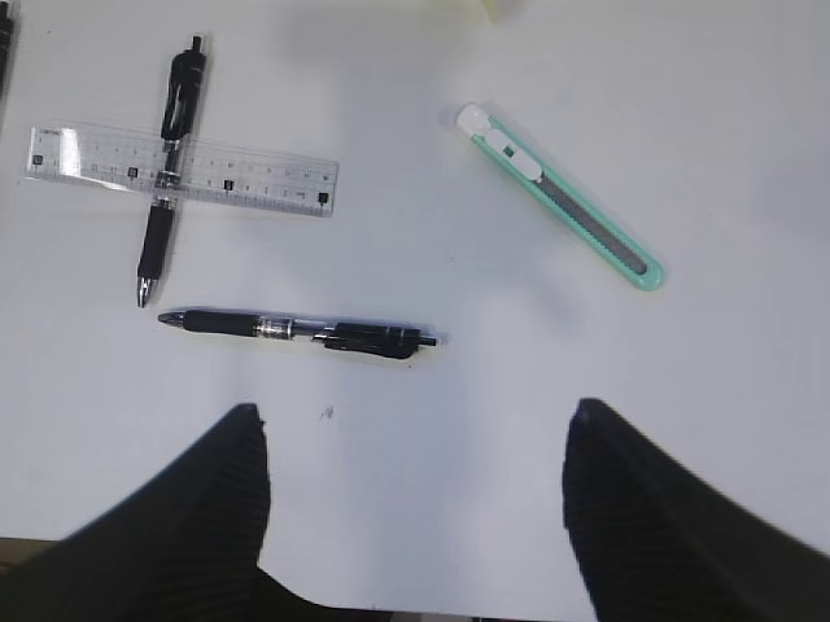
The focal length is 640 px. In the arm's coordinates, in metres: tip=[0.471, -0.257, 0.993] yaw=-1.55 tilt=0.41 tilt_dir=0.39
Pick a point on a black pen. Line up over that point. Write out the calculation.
Black pen: pixel (297, 332)
Where the gripper would land: (466, 317)
Offset right in the image ~ -0.086 m
Offset up in the image ~ -0.007 m
Image right, in the arm's axes = (cos(yaw), sin(yaw)) = (cos(-1.55), sin(-1.55)) = (0.021, -1.000)
Image up, in the arm's axes = (-sin(yaw), cos(yaw)) = (1.000, 0.021)
Move = offset right * image right + offset up * image up = -0.086 * (0.021, -1.000) + (-0.007) * (1.000, 0.021) = (-0.009, 0.086) m
Goal = tip + move = (0.471, -0.257) + (-0.009, 0.086) = (0.462, -0.171) m
Length of the move = sqrt((-0.009)**2 + 0.086**2) = 0.086 m
Already lined up (within 0.02 m)? 0.086 >= 0.02, so no
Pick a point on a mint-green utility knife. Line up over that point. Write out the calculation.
Mint-green utility knife: pixel (560, 195)
Where the gripper would land: (466, 317)
Offset right in the image ~ 0.046 m
Offset up in the image ~ 0.061 m
Image right, in the arm's axes = (cos(yaw), sin(yaw)) = (cos(-1.55), sin(-1.55)) = (0.021, -1.000)
Image up, in the arm's axes = (-sin(yaw), cos(yaw)) = (1.000, 0.021)
Move = offset right * image right + offset up * image up = 0.046 * (0.021, -1.000) + 0.061 * (1.000, 0.021) = (0.062, -0.045) m
Goal = tip + move = (0.471, -0.257) + (0.062, -0.045) = (0.533, -0.302) m
Length of the move = sqrt(0.062**2 + (-0.045)**2) = 0.077 m
Already lined up (within 0.02 m)? 0.077 >= 0.02, so no
